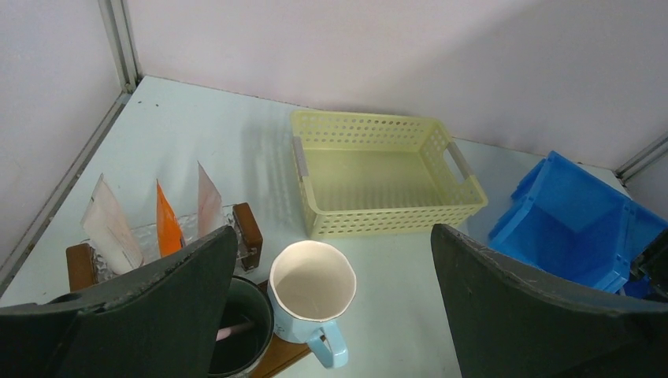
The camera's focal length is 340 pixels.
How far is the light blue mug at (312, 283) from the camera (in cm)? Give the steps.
Real size ≈ 10.1 cm
Edges: (305, 342), (317, 242)
Size in pixels = sqrt((317 - 305)^2 + (342 - 242)^2) = 101 px
Distance = focal length * real size / size in pixels = 340 * 10.1 / 101 = 34.0 cm
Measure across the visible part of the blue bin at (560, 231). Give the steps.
Real size ≈ 22.2 cm
Edges: (513, 193), (630, 262)
Size in pixels = sqrt((630 - 513)^2 + (262 - 193)^2) = 136 px
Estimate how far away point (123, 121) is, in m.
0.56
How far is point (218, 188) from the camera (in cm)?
52.7
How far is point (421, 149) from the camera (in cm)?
69.0
